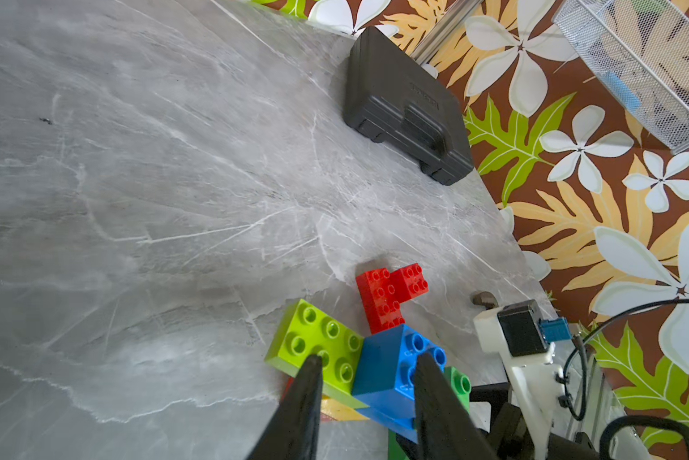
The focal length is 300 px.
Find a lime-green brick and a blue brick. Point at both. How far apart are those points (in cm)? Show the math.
Lime-green brick: at (308, 333), depth ~ 16.8 cm
Blue brick: at (383, 388), depth ~ 15.1 cm
Gap across the image ~ 4.5 cm
Depth gap = 16.8 - 15.1 = 1.7 cm
Straight-line distance = sqrt(gap across the image**2 + depth gap**2) = sqrt(4.5**2 + 1.7**2) = 4.8 cm
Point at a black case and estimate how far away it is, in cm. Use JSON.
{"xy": [401, 109], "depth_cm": 42.7}
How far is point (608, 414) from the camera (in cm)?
54.1
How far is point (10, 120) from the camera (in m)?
0.205
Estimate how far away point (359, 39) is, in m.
0.497
